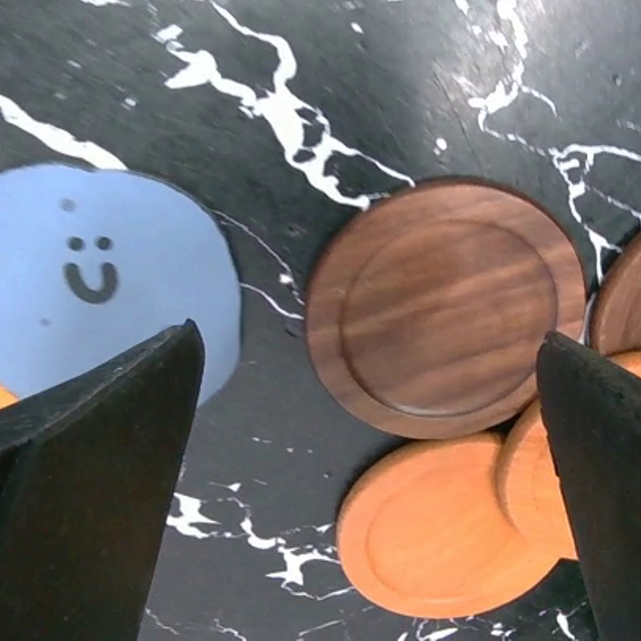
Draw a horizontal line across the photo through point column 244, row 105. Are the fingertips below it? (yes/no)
yes
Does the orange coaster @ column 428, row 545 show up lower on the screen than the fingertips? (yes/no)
yes
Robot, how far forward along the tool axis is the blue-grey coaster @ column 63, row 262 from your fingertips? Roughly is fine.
0.03 m
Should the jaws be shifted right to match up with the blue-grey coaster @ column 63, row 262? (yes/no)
no
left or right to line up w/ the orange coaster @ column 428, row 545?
right
